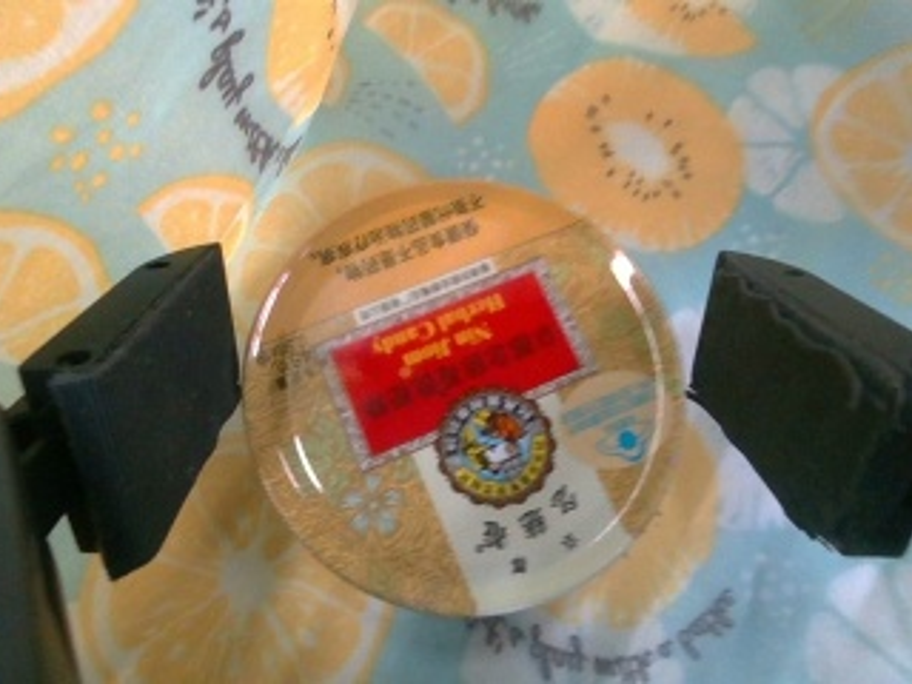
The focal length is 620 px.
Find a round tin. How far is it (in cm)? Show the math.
Pixel: (463, 414)
Endpoints: (246, 399), (679, 399)
Apparent size = 679 - 246 = 433 px
Actual size ~ 5.7 cm
Depth = focal length * actual size / apparent size = 620 * 5.7 / 433 = 8.2 cm
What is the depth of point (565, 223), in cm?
8.4
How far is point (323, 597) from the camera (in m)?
0.107
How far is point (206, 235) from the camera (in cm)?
12.7
